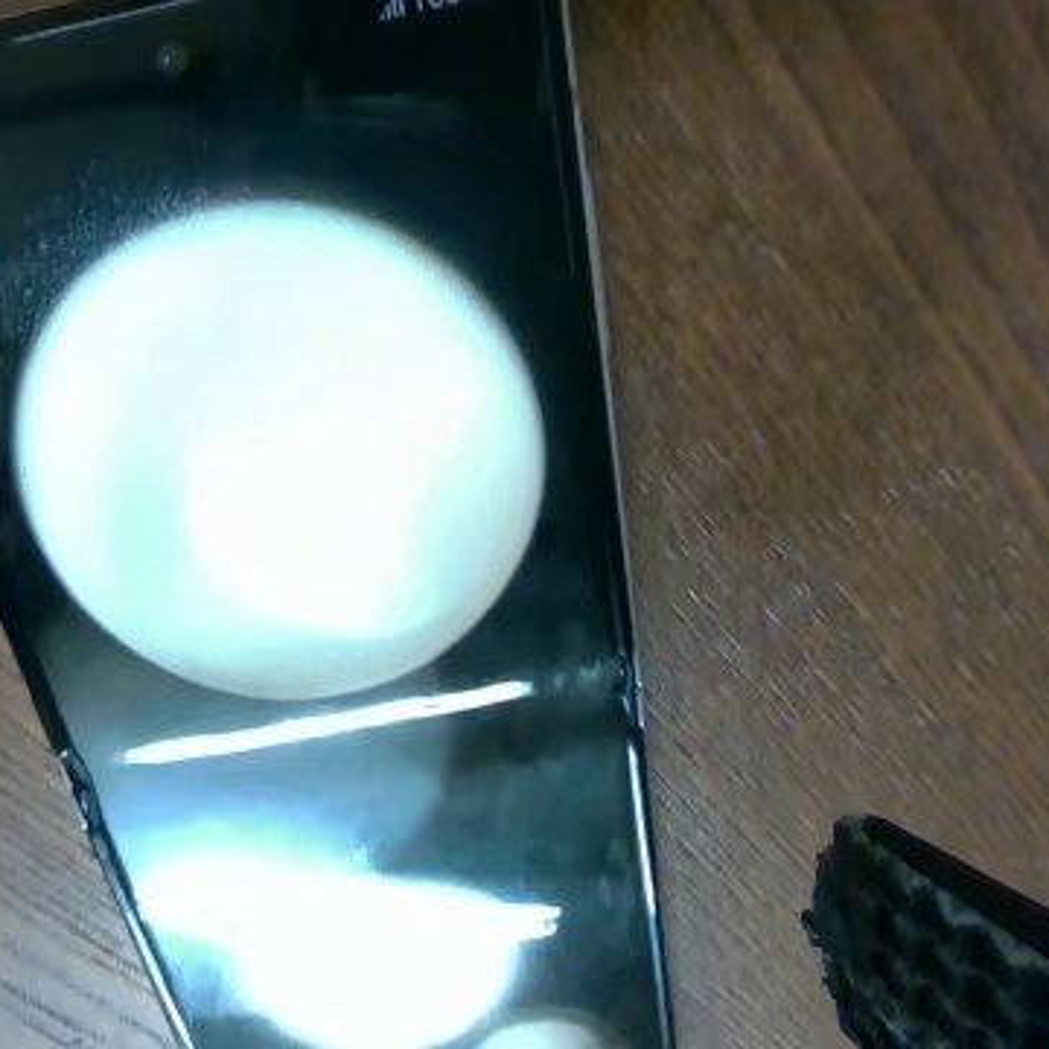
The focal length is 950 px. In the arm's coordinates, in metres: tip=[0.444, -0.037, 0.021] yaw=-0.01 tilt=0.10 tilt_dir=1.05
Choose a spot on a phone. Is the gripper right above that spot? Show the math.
Phone: pixel (377, 843)
Where the gripper would land: (380, 719)
Offset right in the picture ~ -0.001 m
Offset up in the picture ~ -0.020 m
Picture right, in the arm's axes = (cos(yaw), sin(yaw)) = (cos(-0.01), sin(-0.01)) = (1.000, -0.010)
Picture up, in the arm's axes = (-sin(yaw), cos(yaw)) = (0.010, 1.000)
Move = offset right * picture right + offset up * picture up = -0.001 * (1.000, -0.010) + (-0.020) * (0.010, 1.000) = (-0.001, -0.020) m
New position = tip + move = (0.444, -0.037) + (-0.001, -0.020) = (0.443, -0.057) m
Length of the move = sqrt((-0.001)**2 + (-0.020)**2) = 0.02002 m
Lined up (within 0.02 m)? 0.02002 >= 0.02, so no
